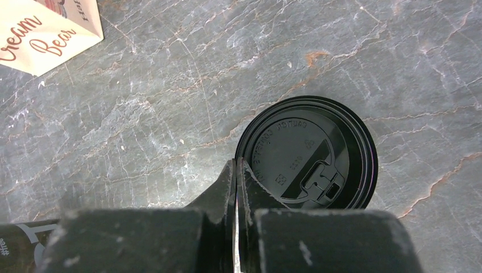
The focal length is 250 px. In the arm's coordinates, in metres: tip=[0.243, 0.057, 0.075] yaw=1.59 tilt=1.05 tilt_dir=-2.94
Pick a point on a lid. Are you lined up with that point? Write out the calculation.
Lid: pixel (295, 148)
Going straight down, the gripper lands at: (261, 166)
Gap right in the image ≈ 0.029 m
Gap up in the image ≈ 0.015 m
Image right, in the arm's axes = (cos(yaw), sin(yaw)) = (cos(1.59), sin(1.59)) = (-0.019, 1.000)
Image up, in the arm's axes = (-sin(yaw), cos(yaw)) = (-1.000, -0.019)
Move = gap right × image right + gap up × image up = 0.029 × (-0.019, 1.000) + 0.015 × (-1.000, -0.019) = (-0.016, 0.029) m
Target = tip + move = (0.243, 0.057) + (-0.016, 0.029) = (0.227, 0.086) m
Length of the move = √((-0.016)² + 0.029²) = 0.033 m
Lined up (within 0.02 m)? 0.033 ≥ 0.02, so no
